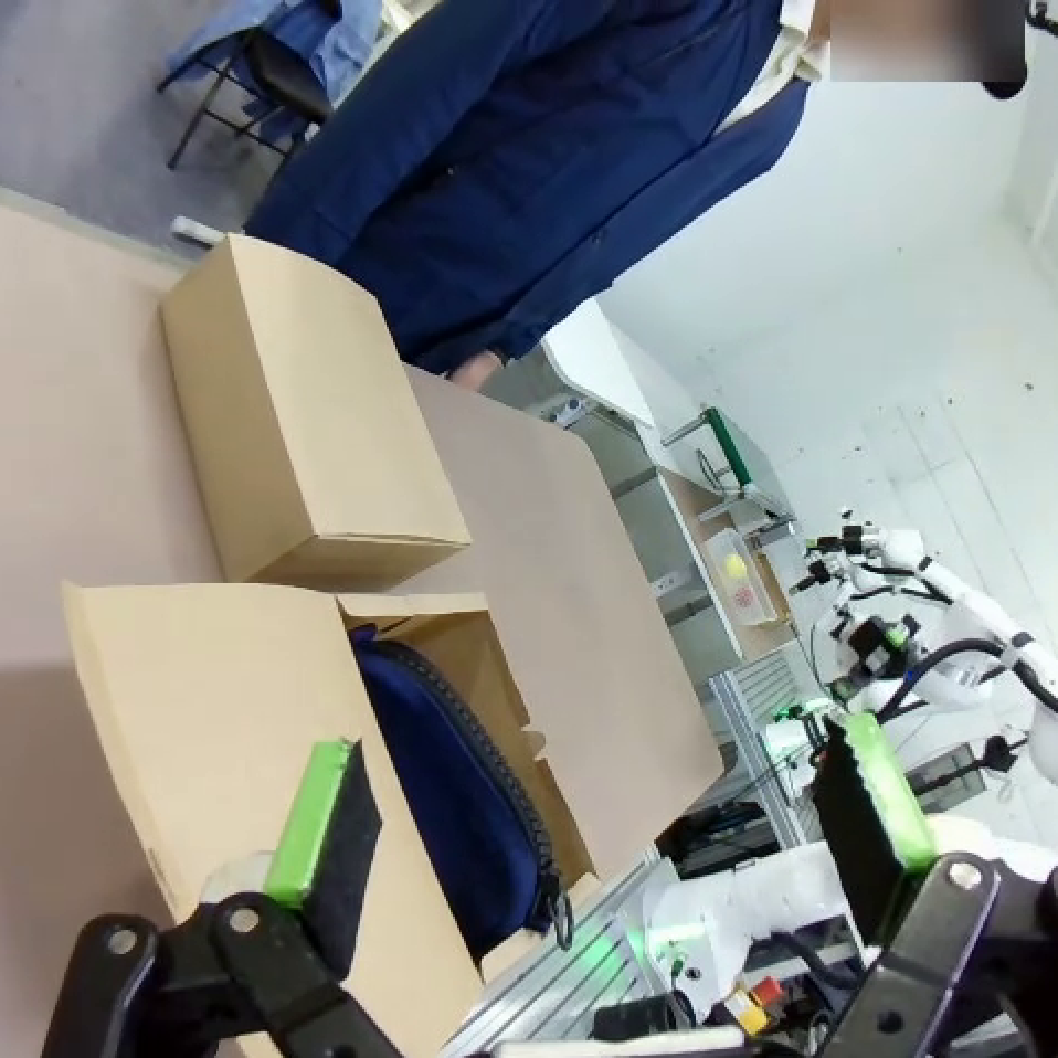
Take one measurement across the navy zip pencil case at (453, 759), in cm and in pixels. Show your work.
Real span ≈ 19.2 cm
Endpoints: (406, 643), (522, 928)
Span in pixels = √((522 - 406)² + (928 - 643)²) = 308 px
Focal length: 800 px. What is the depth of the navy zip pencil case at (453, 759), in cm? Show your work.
Depth = focal length · real span / span in pixels = 800 · 19.2 / 308 = 49.9 cm
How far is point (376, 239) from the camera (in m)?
0.818
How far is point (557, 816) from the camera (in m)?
0.587
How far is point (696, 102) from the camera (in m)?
0.739
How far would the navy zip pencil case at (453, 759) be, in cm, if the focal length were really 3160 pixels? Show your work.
Depth = focal length · real span / span in pixels = 3160 · 19.2 / 308 = 197.0 cm
